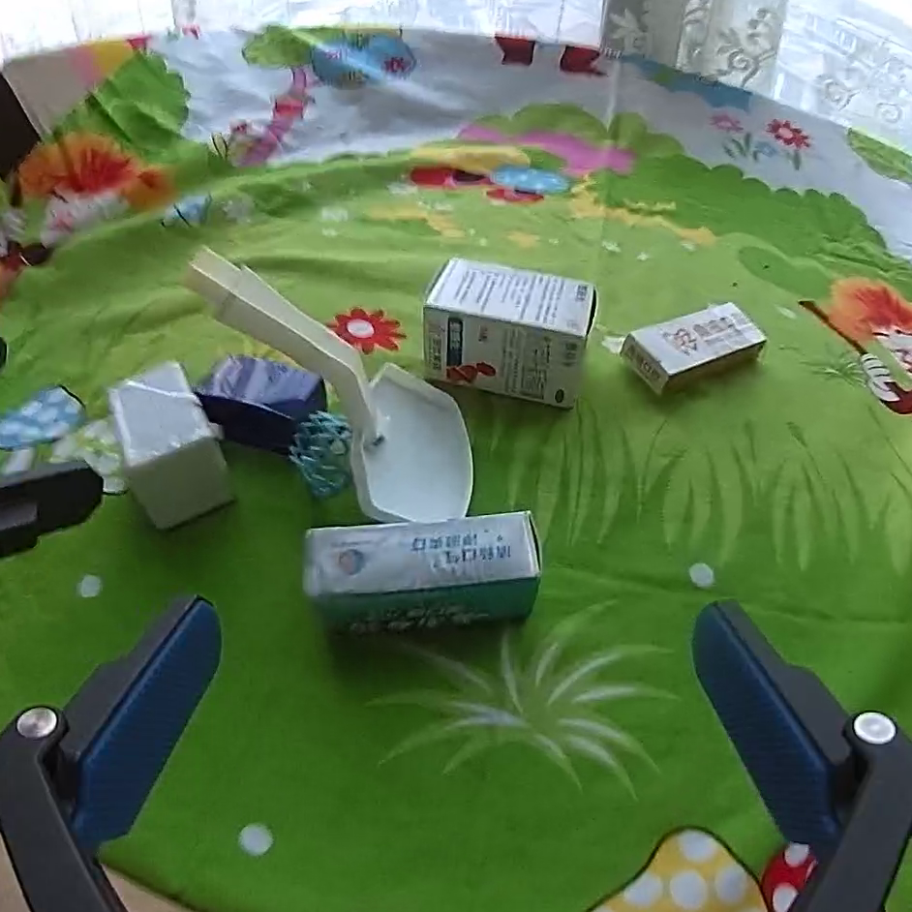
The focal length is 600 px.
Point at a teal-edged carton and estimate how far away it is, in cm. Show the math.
Pixel: (421, 572)
Edges: (303, 584), (539, 565)
Apparent span = √((539 − 303)² + (584 − 565)²) = 237 px
Actual span ≈ 6.9 cm
Distance from the camera = focal length × actual span ÷ apparent span = 600 × 6.9 ÷ 237 = 17.5 cm
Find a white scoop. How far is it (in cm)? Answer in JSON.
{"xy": [353, 398], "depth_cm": 19.1}
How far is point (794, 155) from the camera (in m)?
0.423
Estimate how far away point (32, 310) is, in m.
0.281
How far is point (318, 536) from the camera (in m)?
0.176
